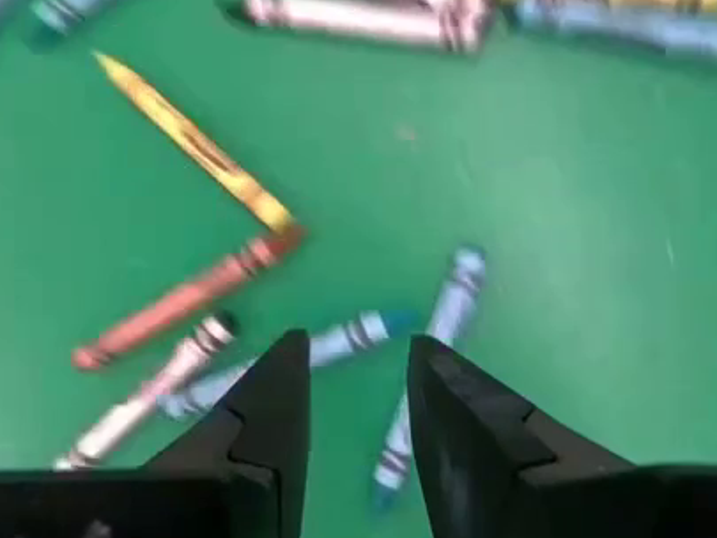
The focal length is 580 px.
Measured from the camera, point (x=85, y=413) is 191 mm away.
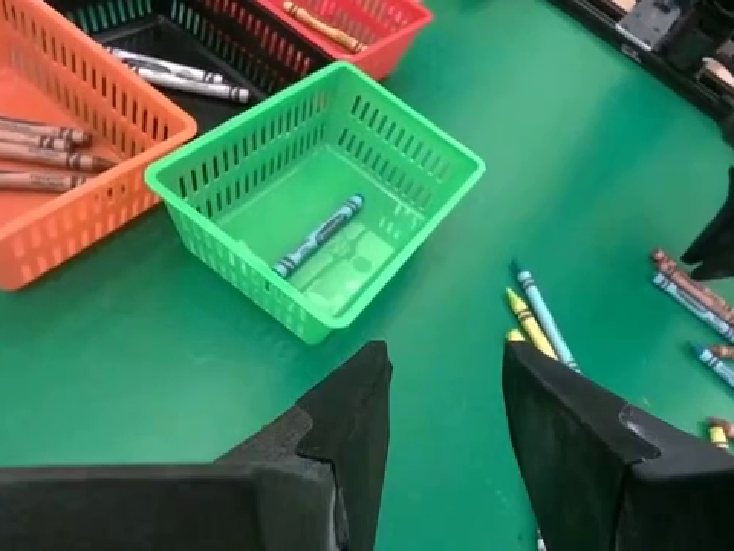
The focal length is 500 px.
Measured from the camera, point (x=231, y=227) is 286 mm away.
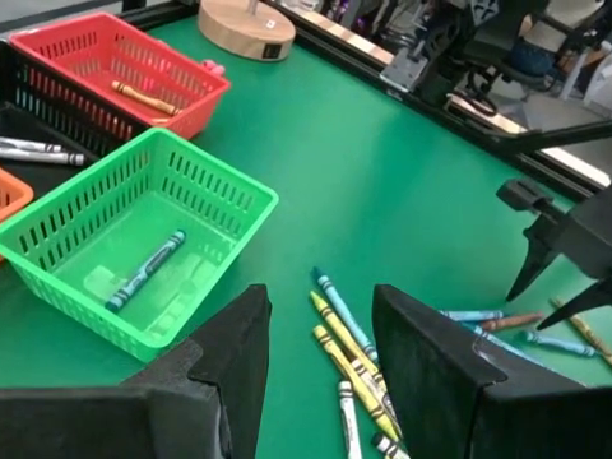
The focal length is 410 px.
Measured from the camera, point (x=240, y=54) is 562 mm away.
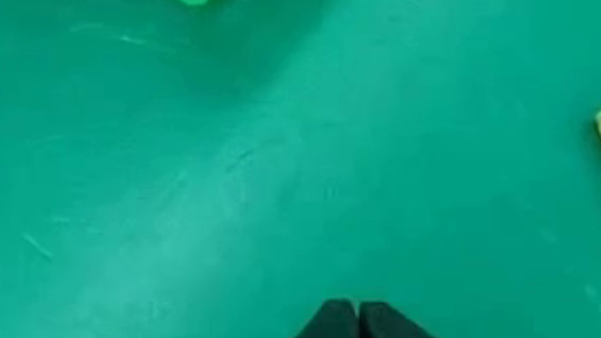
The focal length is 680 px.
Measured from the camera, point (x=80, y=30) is 178 mm away.
